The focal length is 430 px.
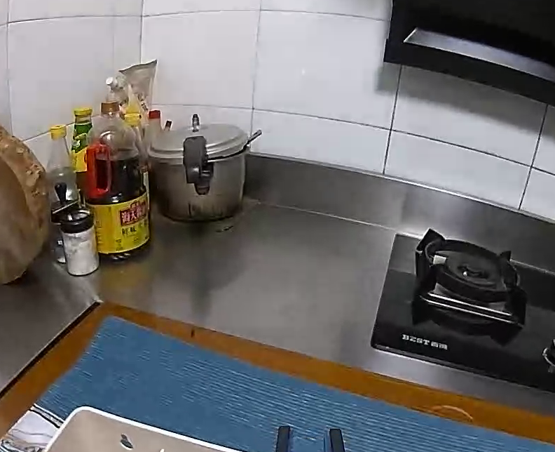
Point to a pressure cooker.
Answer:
(202,172)

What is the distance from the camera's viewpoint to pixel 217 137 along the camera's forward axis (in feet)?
2.959

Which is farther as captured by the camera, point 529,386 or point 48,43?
point 48,43

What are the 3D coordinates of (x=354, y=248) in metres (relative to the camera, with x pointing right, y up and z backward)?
(0.159, -0.045, -0.883)

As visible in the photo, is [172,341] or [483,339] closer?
[172,341]

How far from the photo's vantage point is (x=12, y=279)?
2.217 feet

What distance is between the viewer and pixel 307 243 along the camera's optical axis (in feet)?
2.919

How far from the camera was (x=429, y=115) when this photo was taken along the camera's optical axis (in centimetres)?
89.8

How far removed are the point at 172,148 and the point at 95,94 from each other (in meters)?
0.271

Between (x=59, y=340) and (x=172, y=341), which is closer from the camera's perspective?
(x=172, y=341)

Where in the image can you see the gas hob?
[538, 319]

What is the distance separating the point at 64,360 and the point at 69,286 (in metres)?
0.214

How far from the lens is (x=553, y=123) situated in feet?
2.613

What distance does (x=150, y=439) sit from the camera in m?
0.251

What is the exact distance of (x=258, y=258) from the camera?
0.817m

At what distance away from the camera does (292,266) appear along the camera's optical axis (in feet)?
2.608

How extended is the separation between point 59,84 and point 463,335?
3.036 ft

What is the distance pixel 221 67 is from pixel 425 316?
74.4 cm

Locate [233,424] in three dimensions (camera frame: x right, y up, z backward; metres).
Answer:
(-0.048, -0.202, -0.412)
